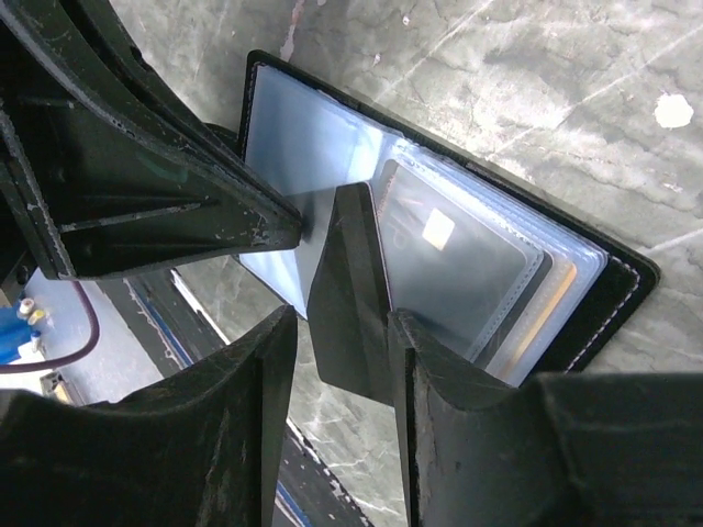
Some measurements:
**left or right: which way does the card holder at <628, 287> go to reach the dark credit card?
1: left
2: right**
1

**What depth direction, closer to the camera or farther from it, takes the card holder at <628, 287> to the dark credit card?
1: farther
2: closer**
1

